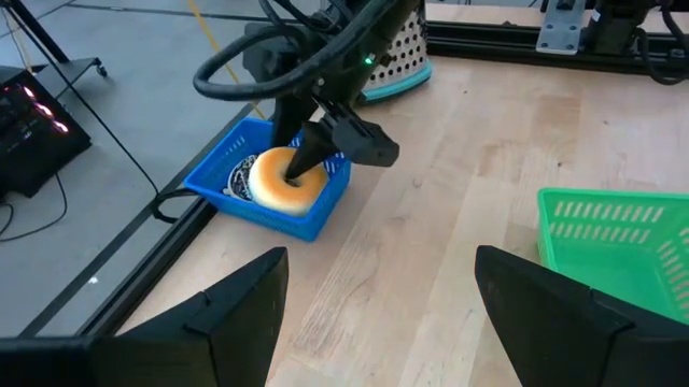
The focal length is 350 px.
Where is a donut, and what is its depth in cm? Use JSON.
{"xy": [285, 197], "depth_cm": 32.5}
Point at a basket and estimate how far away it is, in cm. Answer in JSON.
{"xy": [244, 141], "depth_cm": 41.8}
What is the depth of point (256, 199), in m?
0.328
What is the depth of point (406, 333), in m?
0.283
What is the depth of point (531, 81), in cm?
46.7
